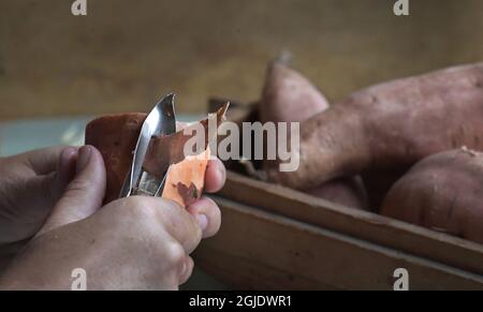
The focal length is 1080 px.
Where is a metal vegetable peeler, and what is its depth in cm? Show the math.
Position in the image: (148, 131)
Edges: (135, 194), (167, 94)
Span in the image = √((167 - 135)² + (194 - 94)²) = 105 px
True span ≈ 6.8 cm
Depth = focal length × true span / span in the image = 1080 × 6.8 / 105 = 69.9 cm
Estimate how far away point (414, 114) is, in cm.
98.6
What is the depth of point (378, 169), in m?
1.00
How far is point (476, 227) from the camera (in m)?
0.85
